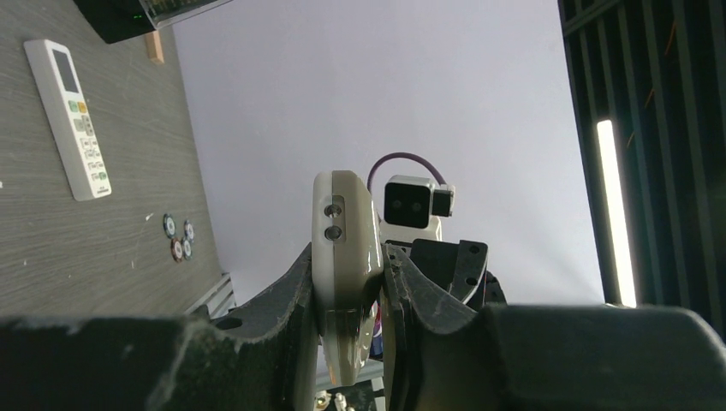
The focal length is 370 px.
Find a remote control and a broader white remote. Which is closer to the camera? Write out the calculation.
Remote control: pixel (344, 230), depth ≈ 11.1 cm
Broader white remote: pixel (68, 120), depth ≈ 34.5 cm
Compare the depths: 11.1 < 34.5
Closer: remote control
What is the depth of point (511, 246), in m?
0.929
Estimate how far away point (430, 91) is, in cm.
88.4
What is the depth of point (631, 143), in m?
2.301
